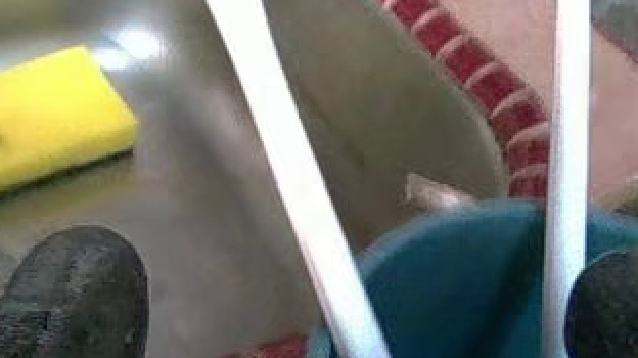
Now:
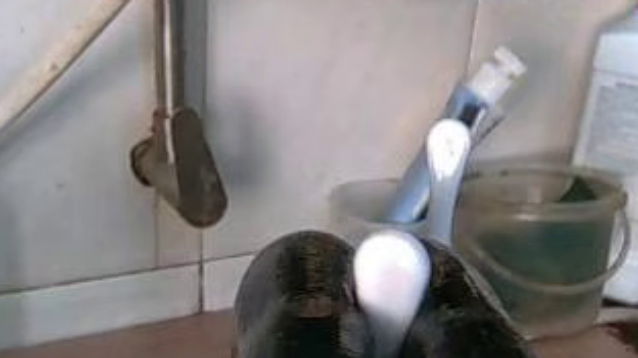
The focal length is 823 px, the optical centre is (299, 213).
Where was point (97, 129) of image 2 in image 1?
out of view
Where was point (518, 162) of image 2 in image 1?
out of view
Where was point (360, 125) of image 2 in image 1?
out of view
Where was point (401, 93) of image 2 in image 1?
out of view
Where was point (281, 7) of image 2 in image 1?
out of view
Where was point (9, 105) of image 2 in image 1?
out of view
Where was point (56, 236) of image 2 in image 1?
out of view
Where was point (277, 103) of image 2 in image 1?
out of view
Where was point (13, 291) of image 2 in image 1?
out of view
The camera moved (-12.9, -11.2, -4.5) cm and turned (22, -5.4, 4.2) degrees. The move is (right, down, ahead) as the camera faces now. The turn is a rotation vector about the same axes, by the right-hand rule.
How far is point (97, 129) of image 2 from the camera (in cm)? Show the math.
In image 1: out of view, so can't triangulate
Depth: about 46.0 cm
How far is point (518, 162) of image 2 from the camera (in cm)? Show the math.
In image 1: out of view, so can't triangulate
Depth: about 60.0 cm
